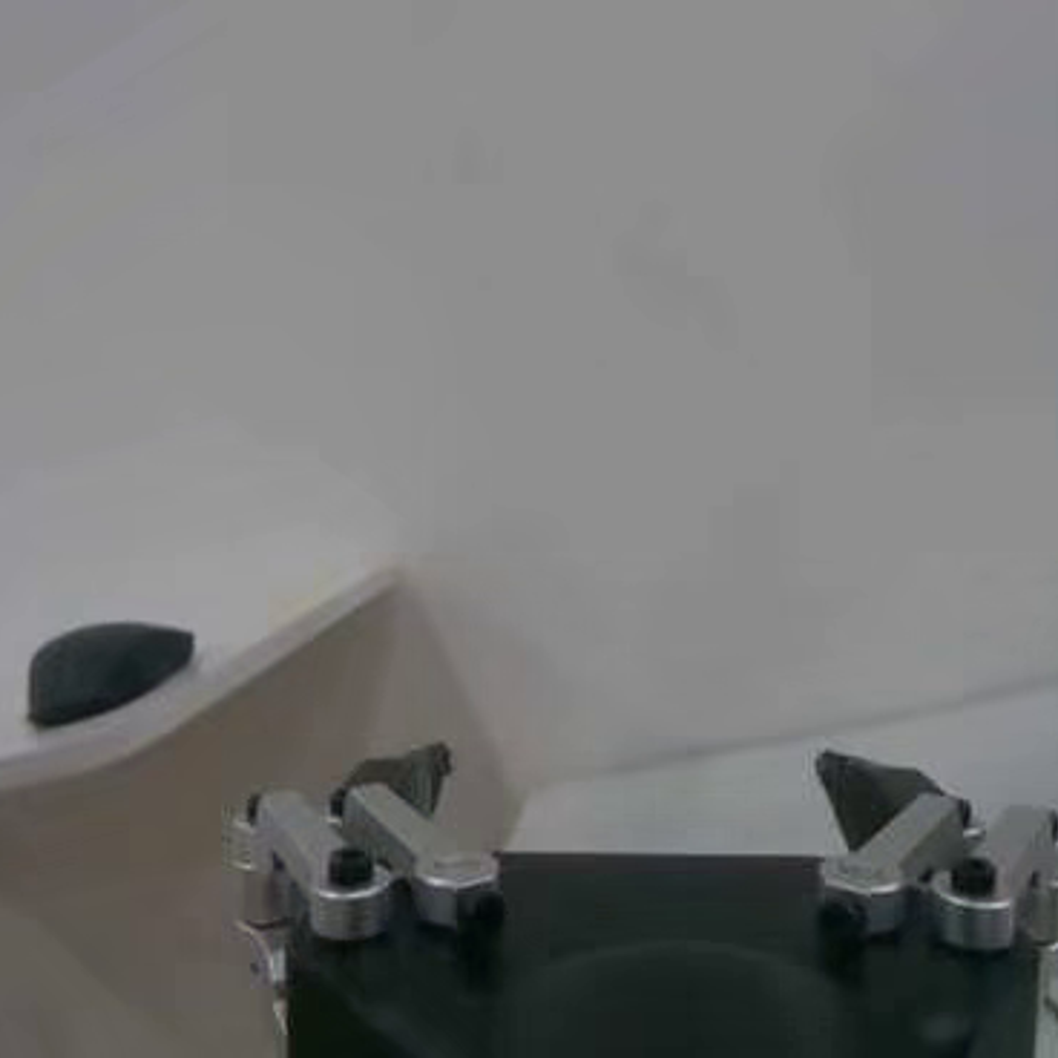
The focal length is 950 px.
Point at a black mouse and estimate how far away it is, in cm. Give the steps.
Location: (99, 665)
Edge pixels: (30, 687), (193, 642)
Size in pixels = √((193 - 30)² + (687 - 642)²) = 169 px
True size ≈ 8.9 cm
Distance = focal length × true size / size in pixels = 950 × 8.9 / 169 = 50.0 cm
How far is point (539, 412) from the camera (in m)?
0.705
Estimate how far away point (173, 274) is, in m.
0.724
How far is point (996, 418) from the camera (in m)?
0.660
